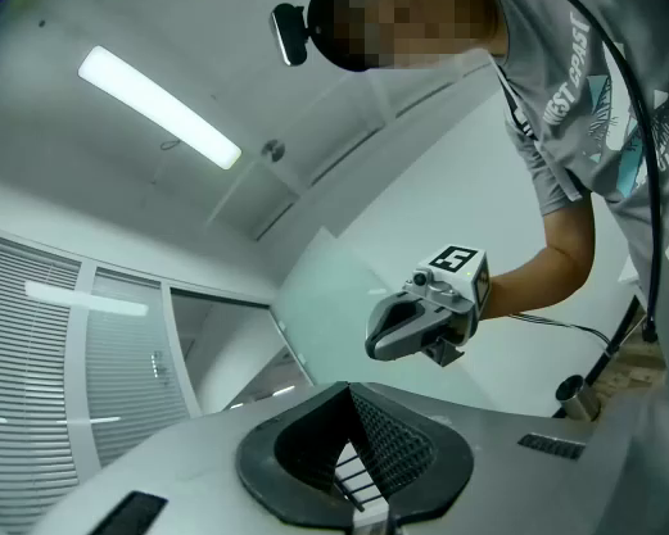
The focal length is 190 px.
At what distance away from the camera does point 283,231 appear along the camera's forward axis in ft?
8.546

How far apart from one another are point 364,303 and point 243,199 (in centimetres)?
201.7

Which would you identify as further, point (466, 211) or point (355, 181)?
point (355, 181)

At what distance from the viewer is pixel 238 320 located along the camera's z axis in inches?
96.16

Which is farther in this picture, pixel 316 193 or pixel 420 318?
pixel 316 193

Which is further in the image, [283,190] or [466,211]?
[283,190]

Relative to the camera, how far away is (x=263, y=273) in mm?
2192

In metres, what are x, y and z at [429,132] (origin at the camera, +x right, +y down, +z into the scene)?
(1.145, -1.696, 2.024)

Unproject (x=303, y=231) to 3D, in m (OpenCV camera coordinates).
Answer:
(-0.391, -0.461, 2.450)

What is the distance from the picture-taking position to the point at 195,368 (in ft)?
9.269

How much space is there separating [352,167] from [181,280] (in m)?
2.231

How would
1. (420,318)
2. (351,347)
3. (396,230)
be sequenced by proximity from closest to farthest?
(420,318), (351,347), (396,230)

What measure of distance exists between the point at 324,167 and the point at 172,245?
6.670 feet

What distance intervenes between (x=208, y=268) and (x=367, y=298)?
4.343 ft

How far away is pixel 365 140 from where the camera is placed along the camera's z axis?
2398mm

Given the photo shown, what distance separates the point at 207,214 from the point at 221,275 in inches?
42.67

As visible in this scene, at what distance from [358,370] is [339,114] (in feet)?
9.298

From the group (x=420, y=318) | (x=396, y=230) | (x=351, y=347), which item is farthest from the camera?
(x=396, y=230)

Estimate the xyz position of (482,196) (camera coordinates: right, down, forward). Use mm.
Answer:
(1266, -643, 1402)

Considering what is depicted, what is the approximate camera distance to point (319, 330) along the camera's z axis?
1.447m

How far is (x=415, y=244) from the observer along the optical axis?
1.606 meters

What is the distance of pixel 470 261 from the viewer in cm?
20.7

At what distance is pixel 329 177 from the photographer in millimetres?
2447
